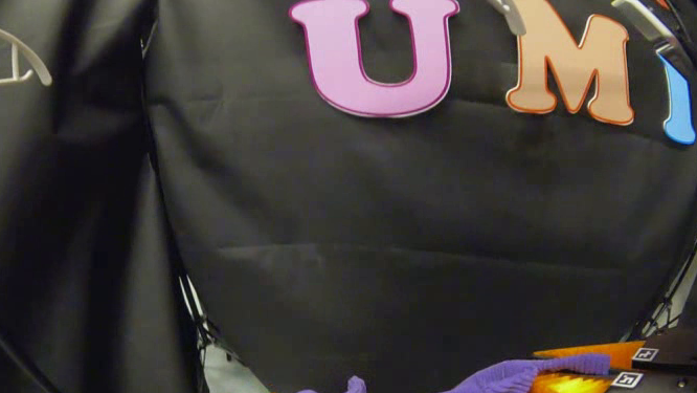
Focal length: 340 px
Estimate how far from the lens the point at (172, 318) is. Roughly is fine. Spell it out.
Fifty-nine centimetres

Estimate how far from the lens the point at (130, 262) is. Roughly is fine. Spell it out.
Fifty-three centimetres

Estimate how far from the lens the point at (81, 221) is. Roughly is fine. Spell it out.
Forty-one centimetres

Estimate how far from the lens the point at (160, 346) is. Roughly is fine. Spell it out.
Fifty-five centimetres

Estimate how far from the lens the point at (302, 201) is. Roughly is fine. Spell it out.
Sixty-one centimetres

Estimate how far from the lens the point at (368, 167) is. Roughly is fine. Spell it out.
Fifty-nine centimetres

